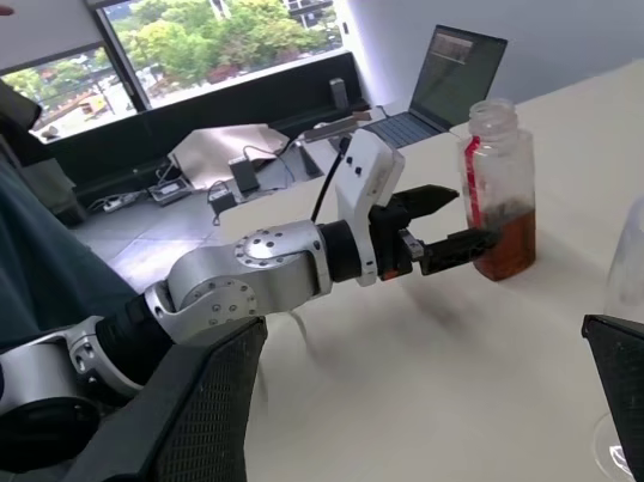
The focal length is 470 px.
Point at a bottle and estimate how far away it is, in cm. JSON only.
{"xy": [498, 156], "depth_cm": 36.8}
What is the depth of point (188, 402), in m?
0.065
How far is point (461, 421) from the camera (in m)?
0.335
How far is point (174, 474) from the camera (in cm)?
6.1
